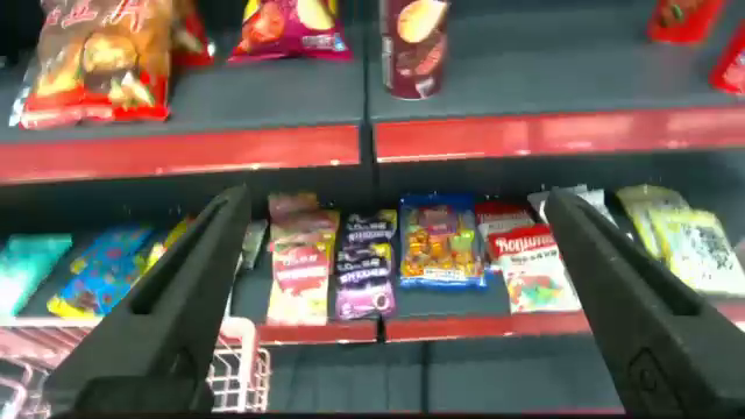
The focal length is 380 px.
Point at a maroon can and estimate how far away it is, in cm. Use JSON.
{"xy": [412, 18], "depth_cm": 35.1}
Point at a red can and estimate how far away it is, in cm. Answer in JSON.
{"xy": [681, 23], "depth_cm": 46.5}
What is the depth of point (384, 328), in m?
0.682
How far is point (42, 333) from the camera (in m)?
0.501
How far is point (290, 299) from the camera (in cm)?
69.5
